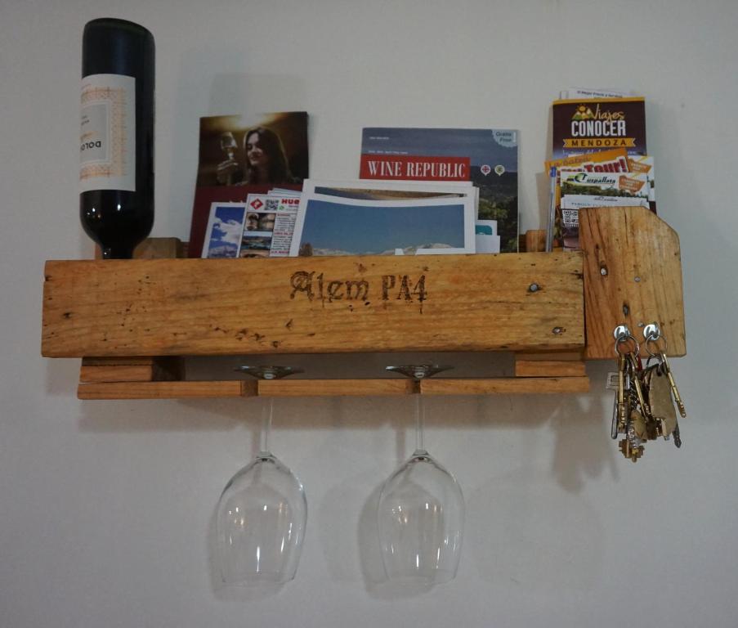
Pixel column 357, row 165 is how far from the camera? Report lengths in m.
1.45

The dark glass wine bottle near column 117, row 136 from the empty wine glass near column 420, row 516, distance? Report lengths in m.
0.50

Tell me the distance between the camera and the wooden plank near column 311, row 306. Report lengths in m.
1.26

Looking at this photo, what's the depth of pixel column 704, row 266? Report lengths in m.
1.41

